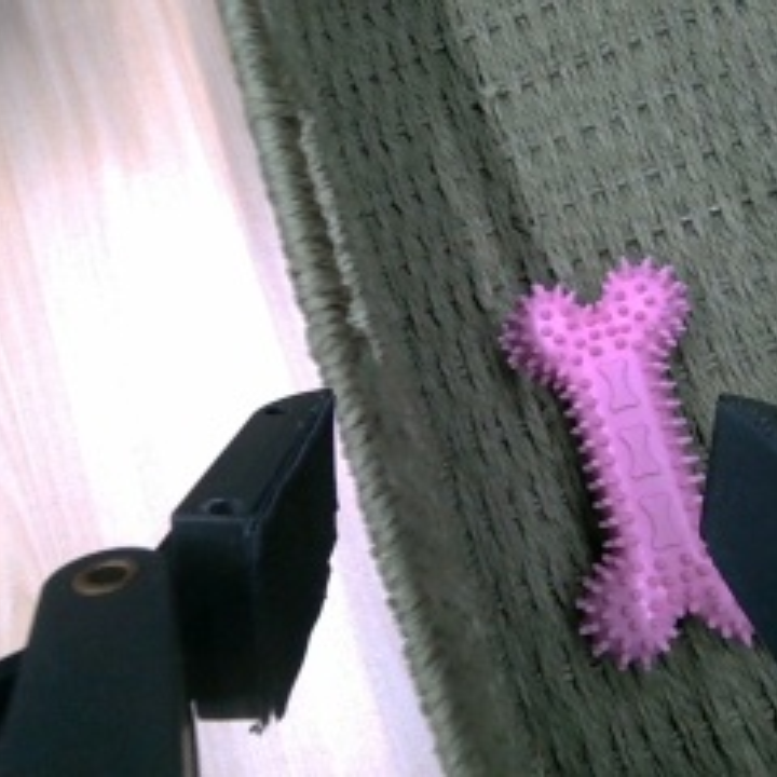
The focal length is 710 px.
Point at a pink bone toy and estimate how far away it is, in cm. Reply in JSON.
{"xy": [626, 464], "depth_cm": 20.2}
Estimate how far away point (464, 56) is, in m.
0.268
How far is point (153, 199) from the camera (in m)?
0.283
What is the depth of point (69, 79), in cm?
30.1
